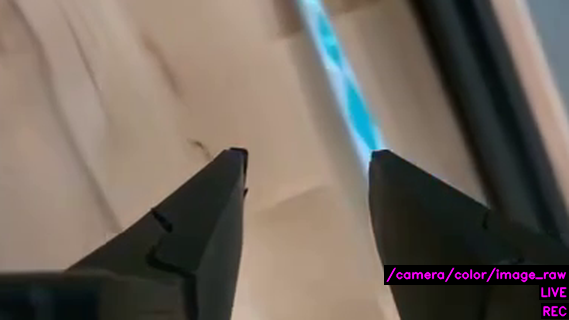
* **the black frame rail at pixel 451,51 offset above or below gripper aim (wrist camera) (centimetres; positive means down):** -1
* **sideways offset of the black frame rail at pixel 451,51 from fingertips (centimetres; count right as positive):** +5
